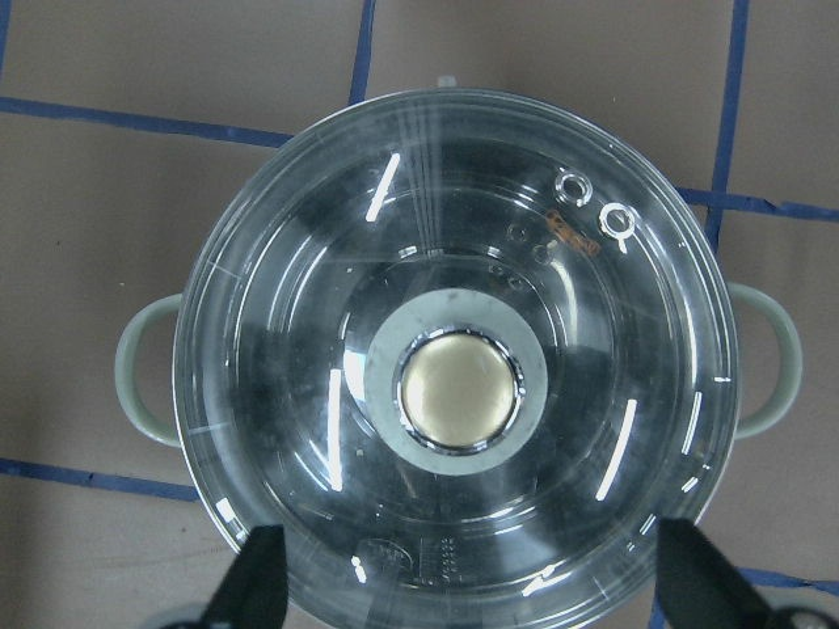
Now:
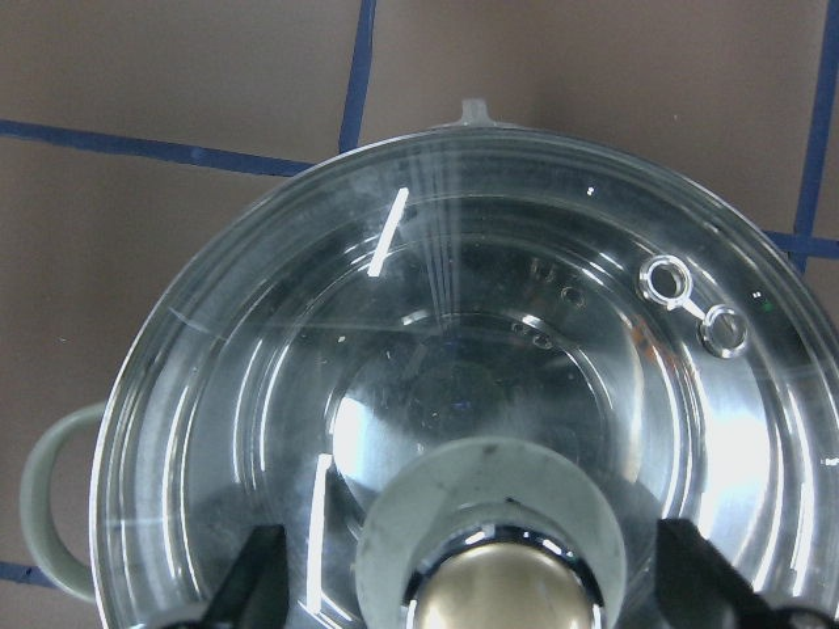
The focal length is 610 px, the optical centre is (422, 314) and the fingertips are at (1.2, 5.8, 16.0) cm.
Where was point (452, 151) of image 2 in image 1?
[429, 105]
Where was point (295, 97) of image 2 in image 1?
[310, 85]
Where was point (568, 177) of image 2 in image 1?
[511, 124]
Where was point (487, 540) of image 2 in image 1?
[449, 332]
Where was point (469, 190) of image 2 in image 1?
[439, 132]
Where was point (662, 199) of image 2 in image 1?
[576, 136]
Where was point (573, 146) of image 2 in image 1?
[514, 99]
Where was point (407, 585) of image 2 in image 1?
[396, 375]
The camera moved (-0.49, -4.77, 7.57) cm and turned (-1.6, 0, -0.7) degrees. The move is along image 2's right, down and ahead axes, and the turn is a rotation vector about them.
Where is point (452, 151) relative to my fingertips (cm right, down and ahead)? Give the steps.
Match in image 1: (429, 105)
Lens distortion: small
Without the rotation = (429, 105) rotated by (1.6, 0, 0.7) degrees = (432, 86)
Shift in y = 86 - 151 = -65 px
Pixels from centre = 86 - 314 = -228 px
Depth = (focal length * move down - pixels from centre * move ahead) / shift = (610 * (-4.77) - (-228) * 7.57) / (-65) = (-2909.7 - (-1725.96)) / (-65) = -1183.74 / (-65) = 18.2 cm
Right of the camera = (x - centre x) * depth / focal length = (452 - 422) * 18.2 / 610 = 0.9 cm
Down from the camera = (y - centre y) * depth / focal length = (151 - 314) * 18.2 / 610 = -4.9 cm
Offset = (right, down, depth) - fingertips = (0.9, -4.9, 18.2) - (1.2, 5.8, 16.0) = (-0.3, -10.7, 2.2) cm
Between the fingers? no
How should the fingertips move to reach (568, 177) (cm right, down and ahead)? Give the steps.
Match in image 1: (511, 124)
Lens distortion: small
Without the rotation = (511, 124) rotated by (1.6, 0, 0.7) degrees = (514, 106)
Shift in y = 106 - 177 = -71 px
Pixels from centre = 106 - 314 = -208 px
Depth = (focal length * move down - pixels from centre * move ahead) / shift = (610 * (-4.77) - (-208) * 7.57) / (-71) = (-2909.7 - (-1574.56)) / (-71) = -1335.14 / (-71) = 18.8 cm
Right of the camera = (x - centre x) * depth / focal length = (568 - 422) * 18.8 / 610 = 4.5 cm
Down from the camera = (y - centre y) * depth / focal length = (177 - 314) * 18.8 / 610 = -4.2 cm
Offset = (right, down, depth) - fingertips = (4.5, -4.2, 18.8) - (1.2, 5.8, 16.0) = (3.3, -10.0, 2.8) cm
Between the fingers? no
